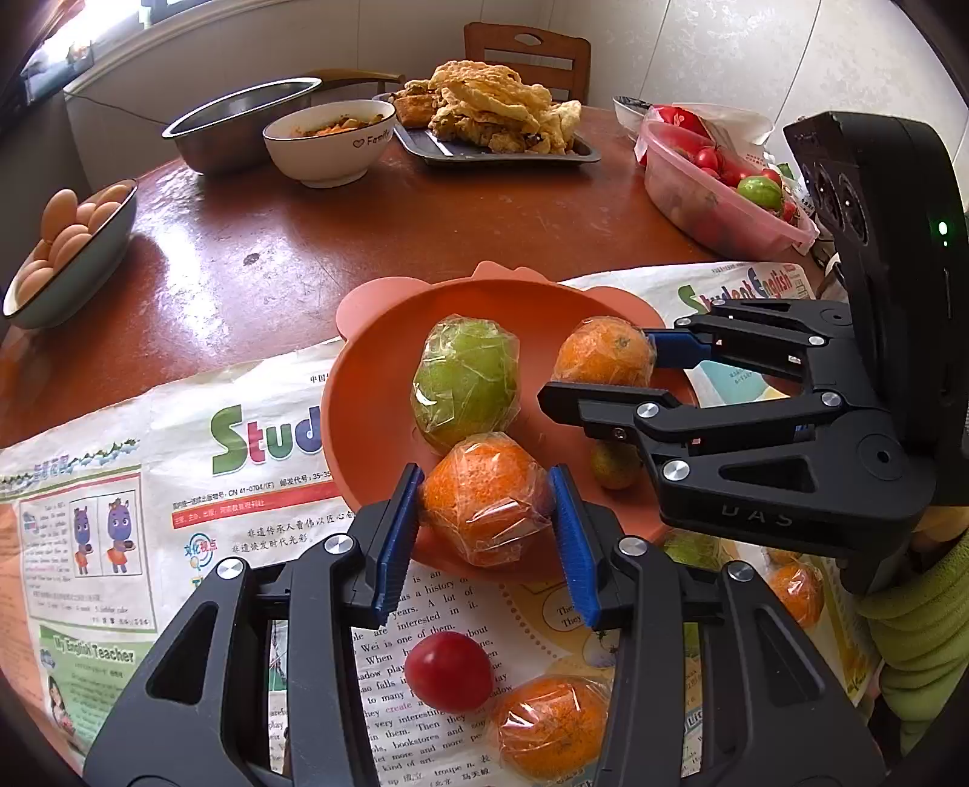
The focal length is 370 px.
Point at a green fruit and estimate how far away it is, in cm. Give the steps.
Pixel: (466, 381)
Edge pixels: (413, 382), (518, 387)
Apparent size = √((518 - 413)² + (387 - 382)²) = 105 px
Physical size ≈ 3.7 cm
Depth = focal length × physical size / apparent size = 370 × 3.7 / 105 = 13.0 cm
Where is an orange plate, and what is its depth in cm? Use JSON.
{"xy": [385, 321], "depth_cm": 15.3}
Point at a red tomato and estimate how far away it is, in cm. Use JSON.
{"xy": [449, 671], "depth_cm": 8.9}
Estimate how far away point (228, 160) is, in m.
0.250
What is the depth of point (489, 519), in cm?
9.2
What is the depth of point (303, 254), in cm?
21.1
